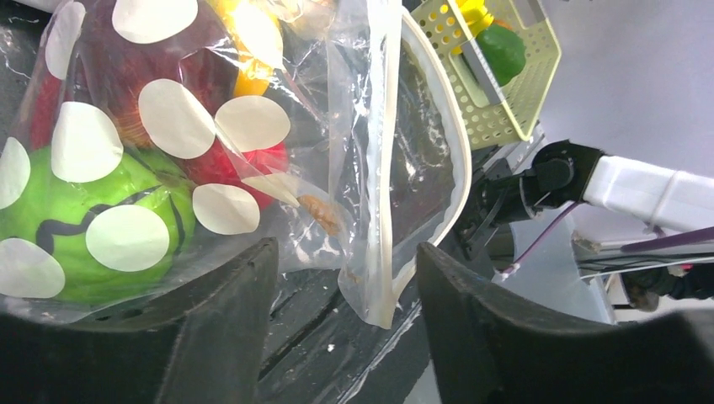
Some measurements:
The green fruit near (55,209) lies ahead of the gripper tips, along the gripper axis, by 6 mm.
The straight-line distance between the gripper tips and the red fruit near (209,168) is 62 mm.
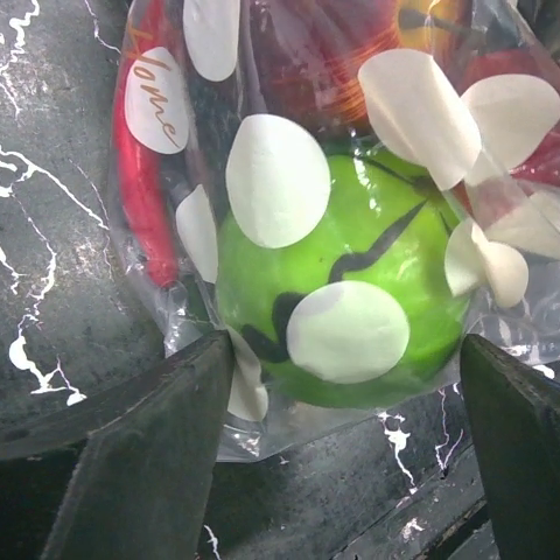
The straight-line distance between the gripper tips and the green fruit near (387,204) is 54 mm.
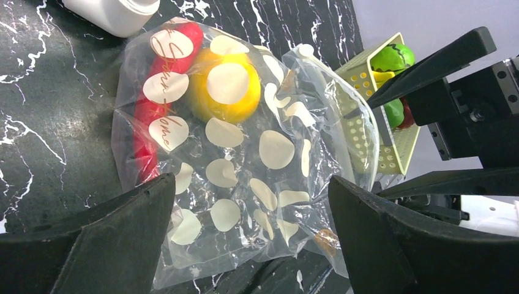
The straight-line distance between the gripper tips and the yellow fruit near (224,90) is 67 mm.
